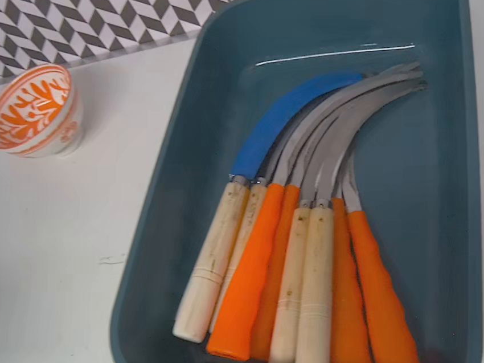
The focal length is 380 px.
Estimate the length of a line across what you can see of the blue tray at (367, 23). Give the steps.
Real size ≈ 23.8 cm
Edges: (144, 202), (479, 202)
Size in the image = 479 − 144 = 335 px
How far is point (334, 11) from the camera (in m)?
0.373
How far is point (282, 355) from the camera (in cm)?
26.9
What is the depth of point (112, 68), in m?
0.512
